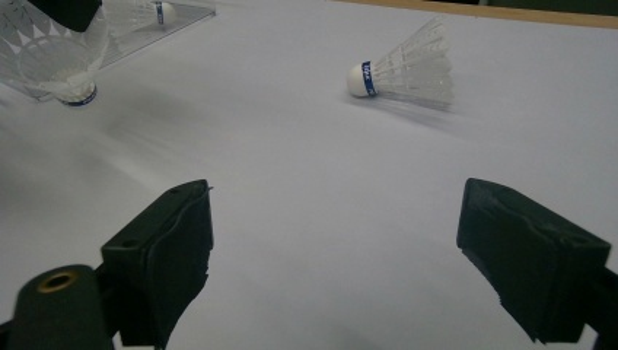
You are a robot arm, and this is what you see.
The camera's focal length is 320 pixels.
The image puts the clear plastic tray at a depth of 37.6 cm.
